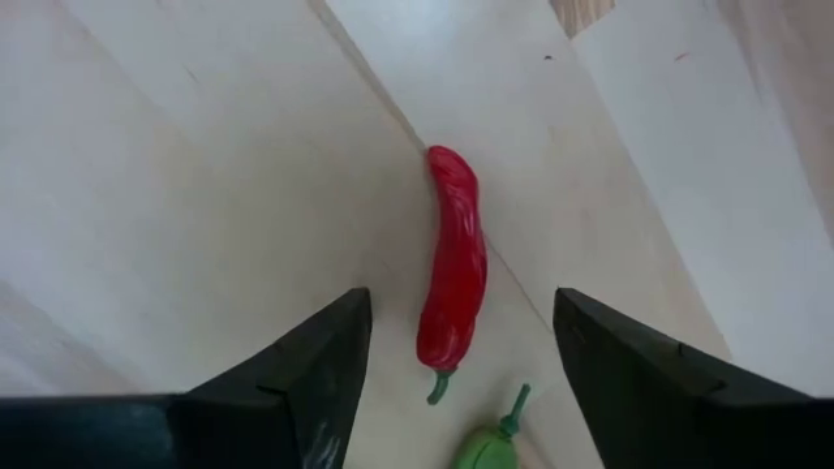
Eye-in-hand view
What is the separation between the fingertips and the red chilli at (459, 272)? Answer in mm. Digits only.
14
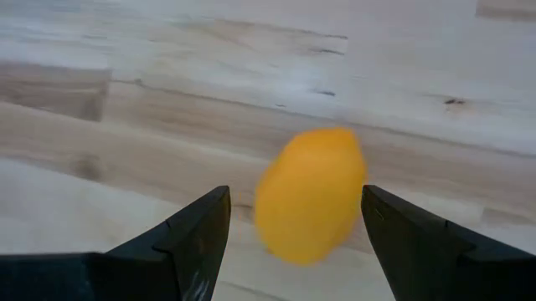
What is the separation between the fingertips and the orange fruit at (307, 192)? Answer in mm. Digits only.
20
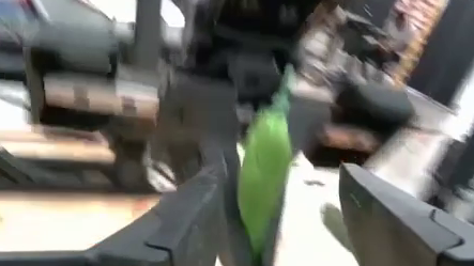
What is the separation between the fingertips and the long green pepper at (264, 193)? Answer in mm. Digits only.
11
